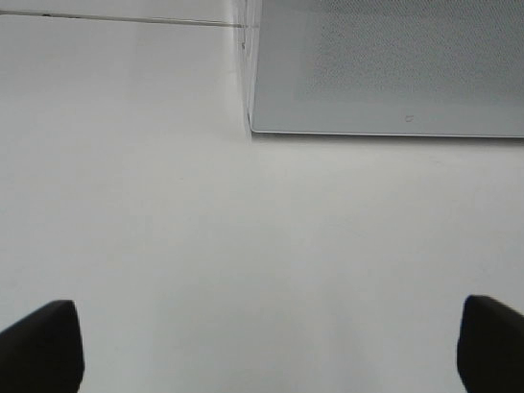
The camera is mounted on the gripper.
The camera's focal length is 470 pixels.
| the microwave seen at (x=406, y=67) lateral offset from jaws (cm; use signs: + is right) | 13.7 |
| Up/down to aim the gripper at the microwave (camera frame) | up |
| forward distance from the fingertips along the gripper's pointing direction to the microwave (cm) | 38.6 |
